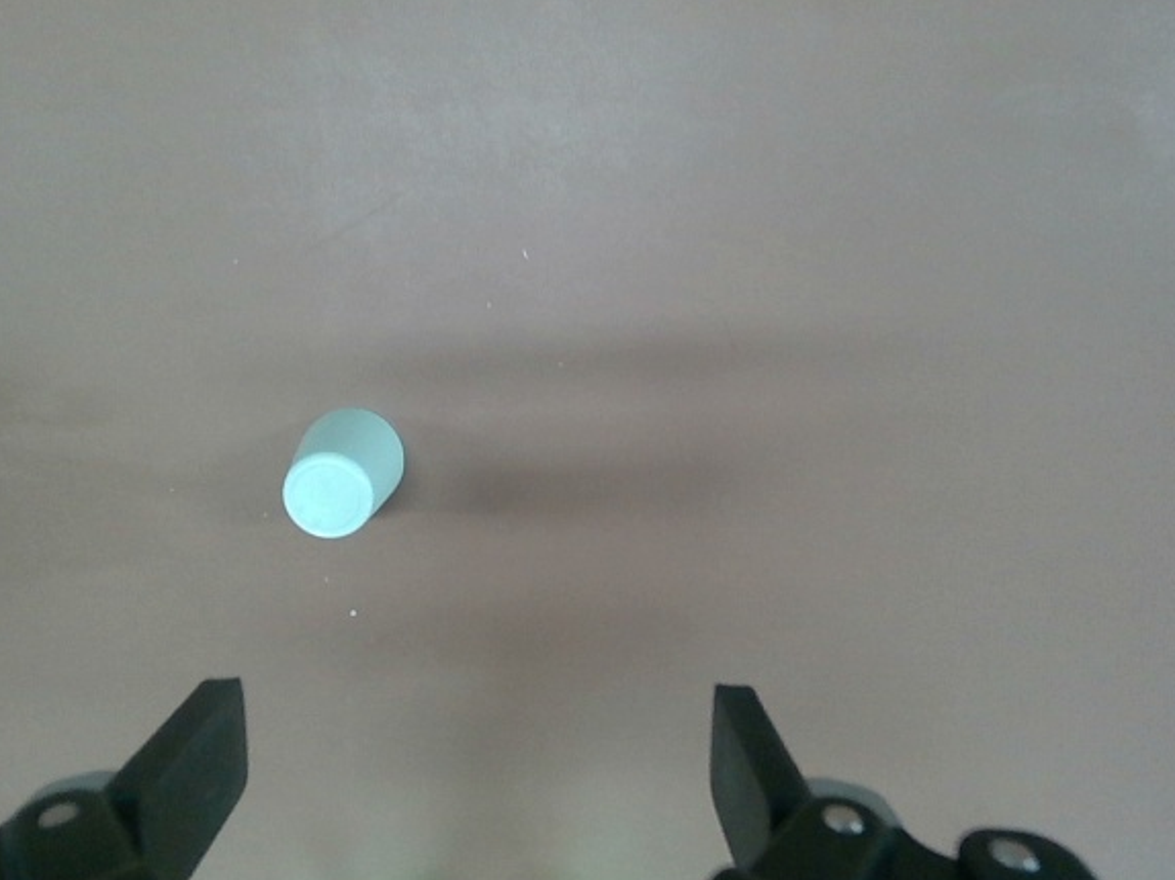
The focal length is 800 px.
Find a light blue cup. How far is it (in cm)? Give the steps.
Location: (344, 471)
Edges: (297, 450), (388, 496)
Span in the image = sqrt((388 - 297)^2 + (496 - 450)^2) = 102 px
Physical span ≈ 6.5 cm
Distance from the camera = focal length * physical span / span in the image = 800 * 6.5 / 102 = 51.0 cm
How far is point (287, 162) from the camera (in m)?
0.521
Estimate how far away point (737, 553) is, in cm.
59.3
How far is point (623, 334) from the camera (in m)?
0.552
